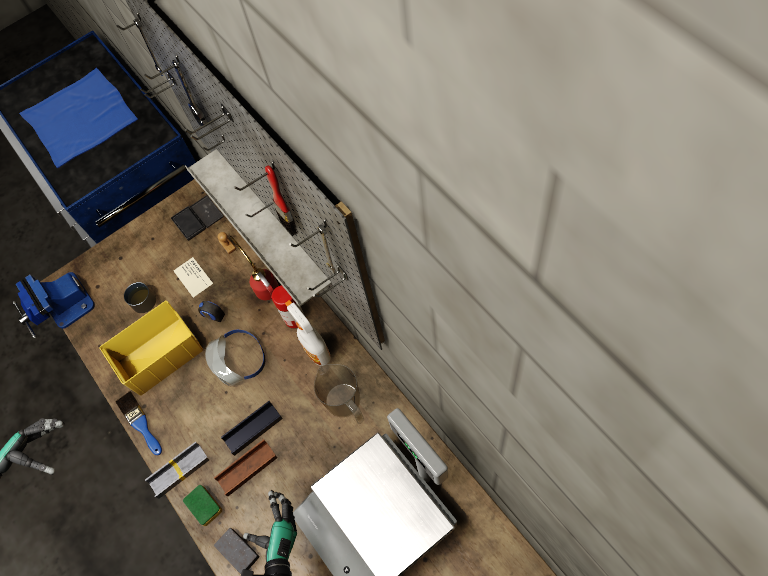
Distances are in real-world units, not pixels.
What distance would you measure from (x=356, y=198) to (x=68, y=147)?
1.762 meters

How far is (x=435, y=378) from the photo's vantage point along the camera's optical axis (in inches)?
61.56

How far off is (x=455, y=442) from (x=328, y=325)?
564mm

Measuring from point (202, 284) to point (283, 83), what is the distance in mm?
1310

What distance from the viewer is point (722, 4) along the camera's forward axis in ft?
1.180

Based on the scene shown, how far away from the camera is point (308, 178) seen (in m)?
1.277

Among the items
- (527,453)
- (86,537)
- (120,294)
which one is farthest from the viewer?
(86,537)

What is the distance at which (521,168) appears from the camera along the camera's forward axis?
64.2 cm

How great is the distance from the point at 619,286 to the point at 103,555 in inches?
109.96

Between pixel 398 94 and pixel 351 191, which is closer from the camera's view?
pixel 398 94

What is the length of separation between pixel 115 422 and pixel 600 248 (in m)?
2.882

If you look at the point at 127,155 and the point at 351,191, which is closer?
the point at 351,191

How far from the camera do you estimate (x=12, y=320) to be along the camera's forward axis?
3.365 metres

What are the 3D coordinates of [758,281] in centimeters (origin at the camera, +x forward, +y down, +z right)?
(46.9, -0.4, 24.4)

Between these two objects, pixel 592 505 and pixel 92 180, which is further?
pixel 92 180

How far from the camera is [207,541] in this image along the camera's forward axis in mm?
1957

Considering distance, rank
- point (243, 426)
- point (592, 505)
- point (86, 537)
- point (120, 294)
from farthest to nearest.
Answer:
1. point (86, 537)
2. point (120, 294)
3. point (243, 426)
4. point (592, 505)

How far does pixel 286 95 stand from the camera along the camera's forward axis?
113.8cm

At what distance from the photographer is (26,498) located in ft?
9.791

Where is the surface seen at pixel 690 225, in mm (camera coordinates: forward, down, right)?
(492, -43, 209)

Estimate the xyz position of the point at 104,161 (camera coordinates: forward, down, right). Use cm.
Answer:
(249.6, -43.8, -96.8)

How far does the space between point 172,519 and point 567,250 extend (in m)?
2.625

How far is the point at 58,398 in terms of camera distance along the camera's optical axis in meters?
3.168
